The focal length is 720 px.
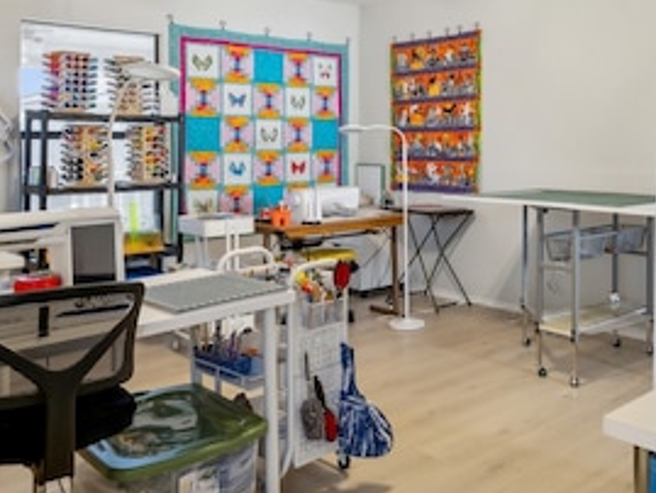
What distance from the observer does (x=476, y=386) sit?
139 inches

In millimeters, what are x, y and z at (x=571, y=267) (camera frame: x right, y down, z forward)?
(1219, 105, 3468)

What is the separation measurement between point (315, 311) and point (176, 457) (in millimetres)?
633

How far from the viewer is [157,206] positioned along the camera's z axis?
5.08 metres

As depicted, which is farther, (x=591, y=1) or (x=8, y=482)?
(x=591, y=1)

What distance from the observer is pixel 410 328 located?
464cm

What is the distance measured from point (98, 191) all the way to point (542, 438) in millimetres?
3125

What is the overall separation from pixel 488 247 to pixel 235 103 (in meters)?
2.07

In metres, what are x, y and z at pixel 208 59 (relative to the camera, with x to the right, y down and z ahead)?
(-0.79, -1.30, 5.18)

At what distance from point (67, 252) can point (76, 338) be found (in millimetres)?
483

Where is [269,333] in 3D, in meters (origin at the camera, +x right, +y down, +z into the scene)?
(-0.17, 0.27, 2.36)

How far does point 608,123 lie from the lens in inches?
164

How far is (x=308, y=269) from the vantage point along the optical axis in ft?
8.30

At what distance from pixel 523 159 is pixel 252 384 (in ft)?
9.56

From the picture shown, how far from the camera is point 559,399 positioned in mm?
3292

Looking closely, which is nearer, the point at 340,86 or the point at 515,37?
the point at 515,37

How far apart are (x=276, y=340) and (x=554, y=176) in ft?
9.15

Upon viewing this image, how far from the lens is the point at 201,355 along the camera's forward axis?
2.75 meters

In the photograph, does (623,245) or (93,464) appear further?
(623,245)

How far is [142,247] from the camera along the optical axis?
464 centimetres

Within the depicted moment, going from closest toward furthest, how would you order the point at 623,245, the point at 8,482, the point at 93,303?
the point at 93,303 → the point at 8,482 → the point at 623,245

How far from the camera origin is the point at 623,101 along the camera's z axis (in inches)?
160

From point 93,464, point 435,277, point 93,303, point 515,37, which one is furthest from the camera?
point 435,277
